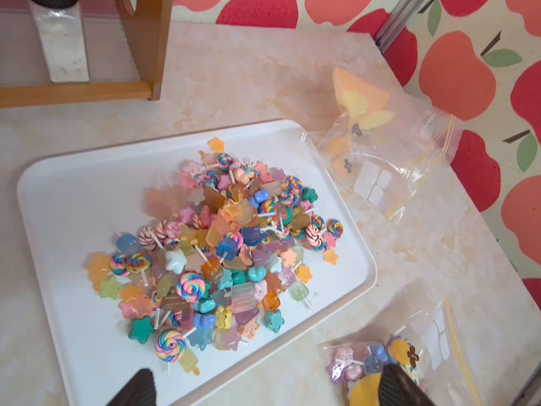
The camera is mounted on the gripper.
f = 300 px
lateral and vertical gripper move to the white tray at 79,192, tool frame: Left 19.6 centimetres; down 4.0 centimetres.
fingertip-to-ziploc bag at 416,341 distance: 34.4 centimetres.
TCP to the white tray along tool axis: 23.1 centimetres.
